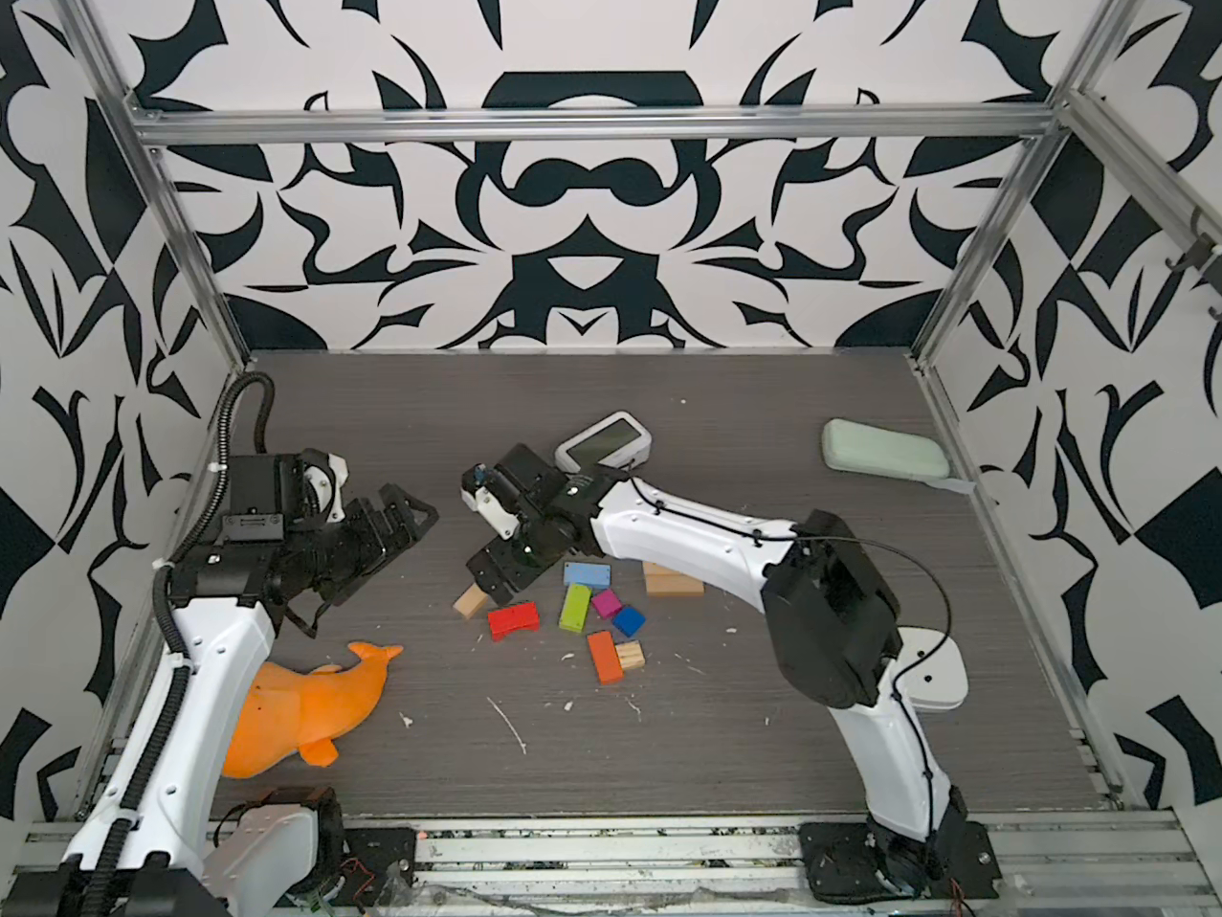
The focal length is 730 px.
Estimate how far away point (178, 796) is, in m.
0.42
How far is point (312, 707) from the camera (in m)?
0.80
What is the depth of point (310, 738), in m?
0.80
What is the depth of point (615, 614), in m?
0.93
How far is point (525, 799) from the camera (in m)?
0.80
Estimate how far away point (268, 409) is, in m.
0.69
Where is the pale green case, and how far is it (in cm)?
(848, 445), 108.7 cm
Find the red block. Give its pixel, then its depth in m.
(511, 619), 0.904 m
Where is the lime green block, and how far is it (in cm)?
(575, 606), 93.2 cm
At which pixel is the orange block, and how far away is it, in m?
(609, 668), 0.882 m
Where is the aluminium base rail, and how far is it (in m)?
(672, 865), 0.766 m
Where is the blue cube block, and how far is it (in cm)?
(629, 619), 93.0 cm
